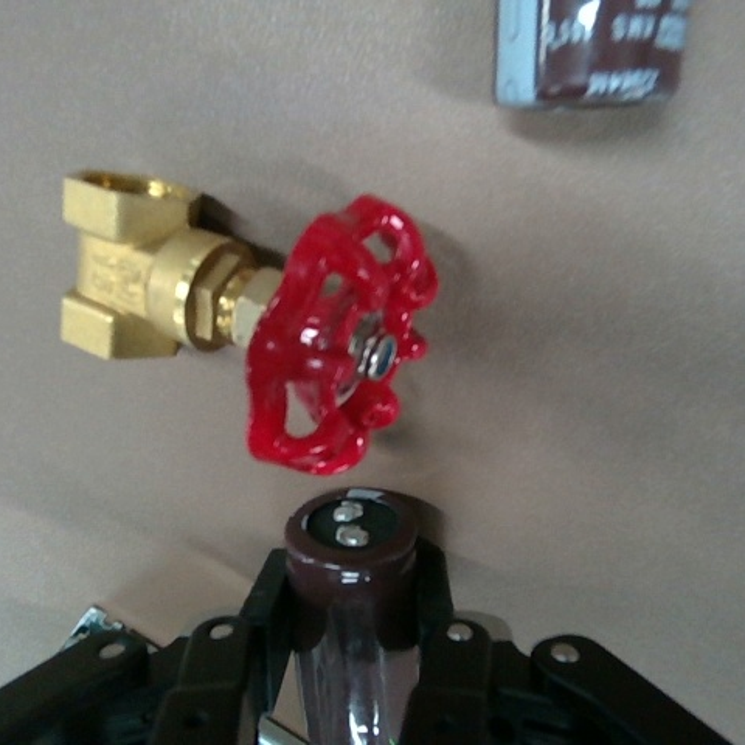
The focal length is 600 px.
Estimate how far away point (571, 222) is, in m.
0.12
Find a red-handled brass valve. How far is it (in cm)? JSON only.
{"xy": [328, 334], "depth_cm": 9.1}
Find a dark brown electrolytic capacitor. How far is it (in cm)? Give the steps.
Position in the image: (568, 53)
Endpoints: (497, 53), (682, 53)
Span in the image = 682 - 497 = 185 px
True span: about 2.8 cm
Distance = focal length * true span / span in the image = 600 * 2.8 / 185 = 9.1 cm
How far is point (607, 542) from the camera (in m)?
0.15
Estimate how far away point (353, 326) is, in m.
0.09
